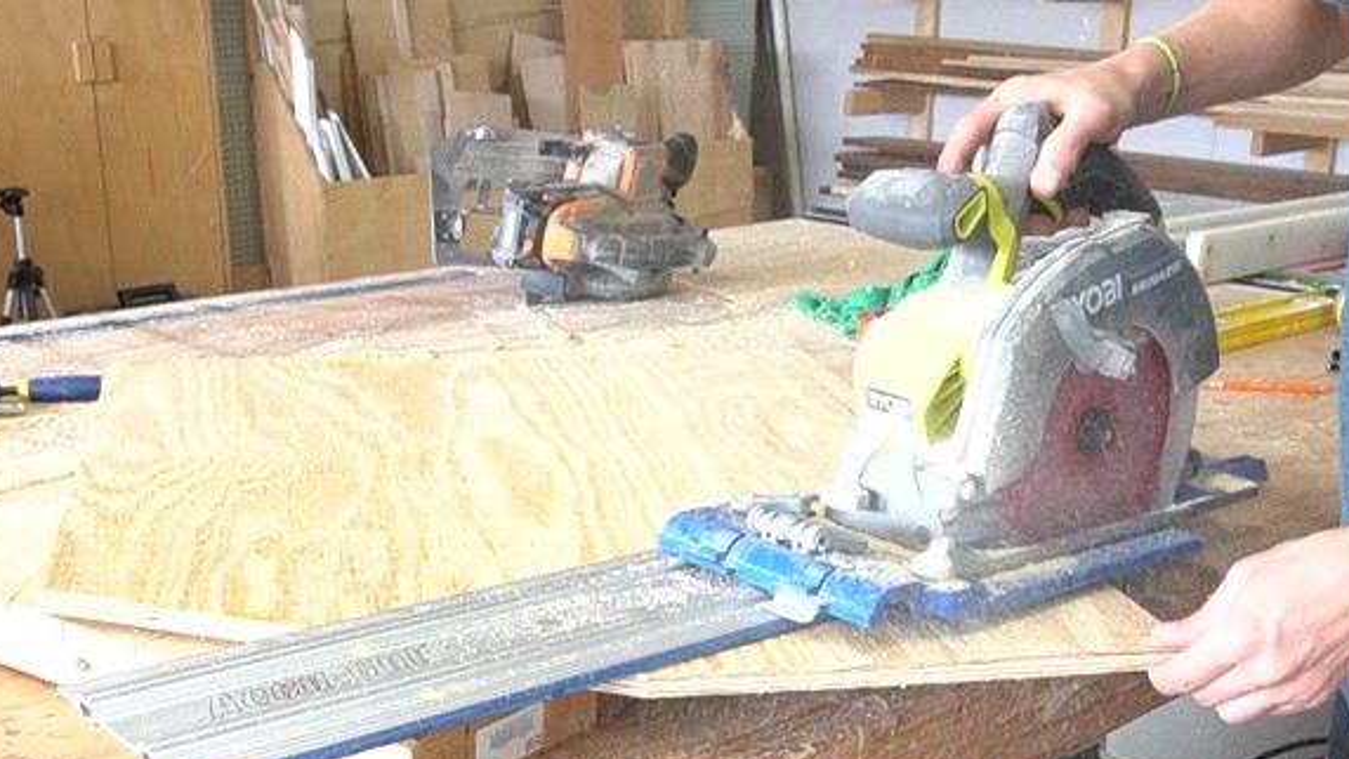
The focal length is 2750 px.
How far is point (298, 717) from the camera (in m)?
1.426
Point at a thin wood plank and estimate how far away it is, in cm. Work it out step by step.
Location: (494, 493)
Edges: (88, 465), (1144, 616)
Size in pixels = √((1144 − 88)² + (616 − 465)²) = 1067 px
Physical size ≈ 70.0 cm
Distance from the camera = focal length × physical size ÷ size in pixels = 2750 × 70.0 ÷ 1067 = 180.4 cm
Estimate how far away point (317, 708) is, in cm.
143.6
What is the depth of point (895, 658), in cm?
155.4
